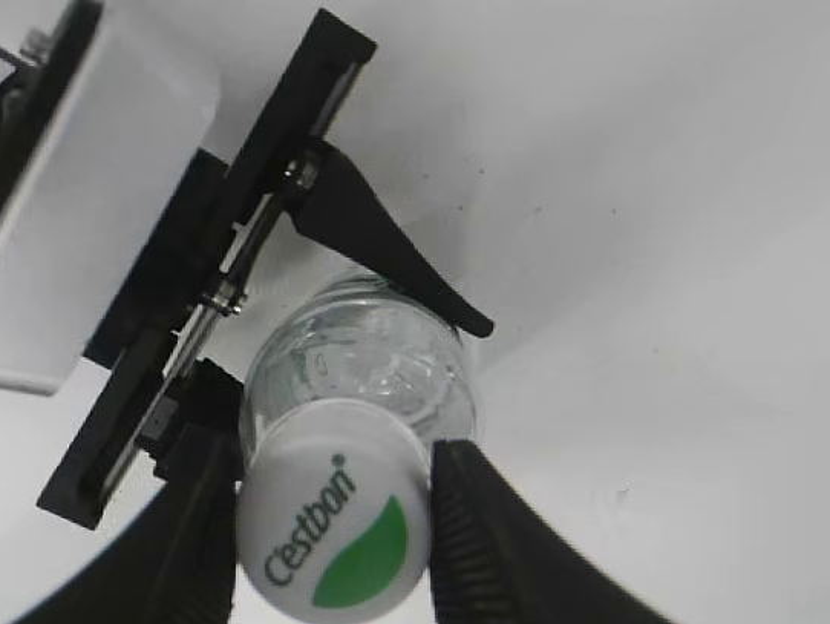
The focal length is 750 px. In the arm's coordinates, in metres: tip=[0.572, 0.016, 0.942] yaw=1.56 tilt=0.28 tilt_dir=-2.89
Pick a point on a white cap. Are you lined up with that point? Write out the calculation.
White cap: at (334, 525)
Spot straight below the gripper: (336, 497)
Offset right in the image ≈ 0.000 m
Offset up in the image ≈ -0.001 m
Image right, in the arm's axes = (cos(yaw), sin(yaw)) = (cos(1.56), sin(1.56)) = (0.011, 1.000)
Image up, in the arm's axes = (-sin(yaw), cos(yaw)) = (-1.000, 0.011)
Move = offset right × image right + offset up × image up = 0.000 × (0.011, 1.000) + (-0.001) × (-1.000, 0.011) = (0.001, 0.000) m
Goal = tip + move = (0.572, 0.016) + (0.001, 0.000) = (0.573, 0.016) m
Length of the move = √(0.001² + 0.000²) = 0.001 m
Lined up (within 0.02 m)? 0.001 < 0.02, so yes
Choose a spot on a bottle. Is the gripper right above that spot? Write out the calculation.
Bottle: at (359, 382)
Spot straight below the gripper: (336, 497)
Offset right in the image ≈ 0.002 m
Offset up in the image ≈ 0.009 m
Image right, in the arm's axes = (cos(yaw), sin(yaw)) = (cos(1.56), sin(1.56)) = (0.011, 1.000)
Image up, in the arm's axes = (-sin(yaw), cos(yaw)) = (-1.000, 0.011)
Move = offset right × image right + offset up × image up = 0.002 × (0.011, 1.000) + 0.009 × (-1.000, 0.011) = (-0.009, 0.002) m
Goal = tip + move = (0.572, 0.016) + (-0.009, 0.002) = (0.563, 0.018) m
Length of the move = √((-0.009)² + 0.002²) = 0.009 m
Lined up (within 0.02 m)? 0.009 < 0.02, so yes
